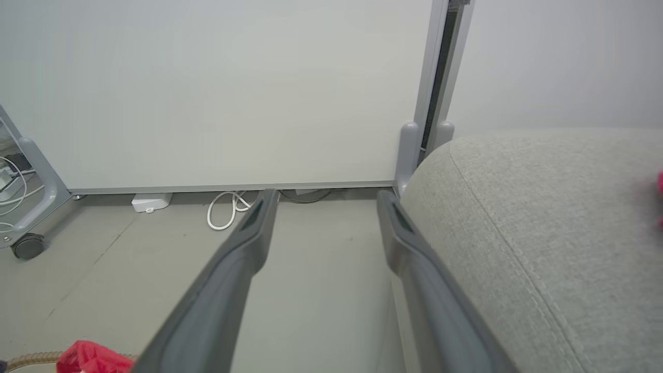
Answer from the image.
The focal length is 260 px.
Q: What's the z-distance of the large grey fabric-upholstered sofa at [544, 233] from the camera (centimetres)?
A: 16.5 cm
